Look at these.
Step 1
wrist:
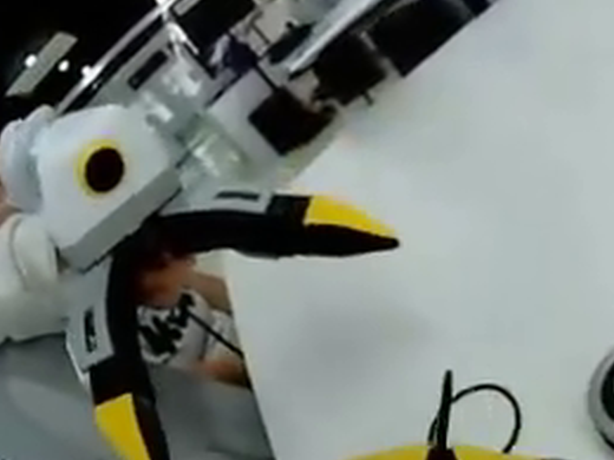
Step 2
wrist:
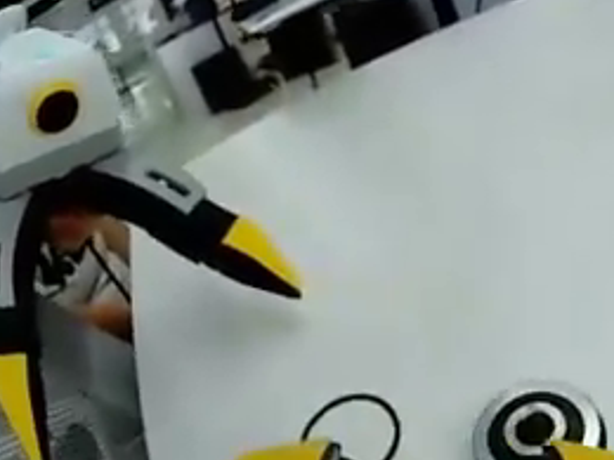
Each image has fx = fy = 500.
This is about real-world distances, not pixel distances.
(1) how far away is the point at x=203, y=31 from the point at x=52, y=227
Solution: ~342.5 cm
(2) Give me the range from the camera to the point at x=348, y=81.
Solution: ~56.2 cm
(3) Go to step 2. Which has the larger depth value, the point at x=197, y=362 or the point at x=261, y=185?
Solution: the point at x=261, y=185
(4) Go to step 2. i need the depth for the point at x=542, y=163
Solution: ~27.5 cm
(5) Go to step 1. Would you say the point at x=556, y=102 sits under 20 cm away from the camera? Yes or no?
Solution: no
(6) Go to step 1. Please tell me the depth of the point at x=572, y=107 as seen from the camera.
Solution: ~29.0 cm
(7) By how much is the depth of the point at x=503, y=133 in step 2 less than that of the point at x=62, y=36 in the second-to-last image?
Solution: 374.9 cm
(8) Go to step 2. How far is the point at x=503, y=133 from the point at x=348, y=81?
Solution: ~27.8 cm
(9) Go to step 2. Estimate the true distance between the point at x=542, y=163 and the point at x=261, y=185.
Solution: ~23.3 cm
